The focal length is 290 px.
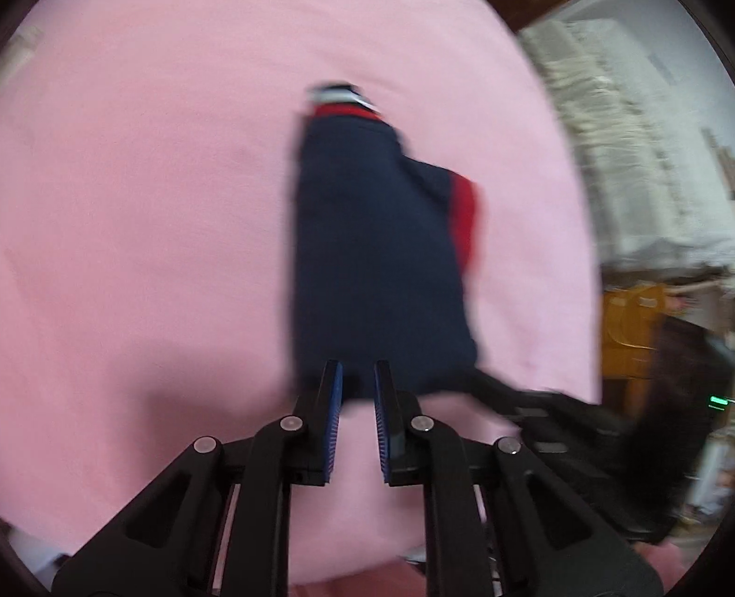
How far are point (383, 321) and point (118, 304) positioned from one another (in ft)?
0.57

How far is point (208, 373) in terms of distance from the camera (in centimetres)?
15.0

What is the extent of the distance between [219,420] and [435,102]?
0.40 meters

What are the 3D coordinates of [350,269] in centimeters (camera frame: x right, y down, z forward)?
(-1.1, -1.9, 18.3)

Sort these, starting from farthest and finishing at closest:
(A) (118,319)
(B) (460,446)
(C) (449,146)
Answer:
(C) (449,146) → (A) (118,319) → (B) (460,446)

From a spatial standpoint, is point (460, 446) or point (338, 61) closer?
point (460, 446)

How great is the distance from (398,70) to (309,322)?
32.8 cm

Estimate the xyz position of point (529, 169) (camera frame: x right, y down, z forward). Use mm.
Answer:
(268, -213, 378)

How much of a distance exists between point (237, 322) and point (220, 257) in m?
0.04

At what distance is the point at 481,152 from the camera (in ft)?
1.03

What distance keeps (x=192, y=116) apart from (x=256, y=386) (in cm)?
21.0

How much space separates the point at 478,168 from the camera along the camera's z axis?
0.30m

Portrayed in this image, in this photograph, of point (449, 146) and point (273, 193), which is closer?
point (273, 193)

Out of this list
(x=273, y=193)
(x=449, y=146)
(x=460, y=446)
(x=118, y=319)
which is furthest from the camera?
(x=449, y=146)

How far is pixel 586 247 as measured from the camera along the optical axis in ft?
1.60

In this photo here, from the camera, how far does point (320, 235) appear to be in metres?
0.18

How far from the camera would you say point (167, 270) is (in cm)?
14.5

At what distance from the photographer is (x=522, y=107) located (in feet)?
1.44

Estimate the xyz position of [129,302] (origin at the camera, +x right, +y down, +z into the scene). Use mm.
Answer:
(-145, 2, 130)

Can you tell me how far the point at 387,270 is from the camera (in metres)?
0.19

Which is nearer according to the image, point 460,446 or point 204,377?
point 460,446

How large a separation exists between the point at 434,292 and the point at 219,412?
17.0 centimetres

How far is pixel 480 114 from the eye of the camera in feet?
1.11
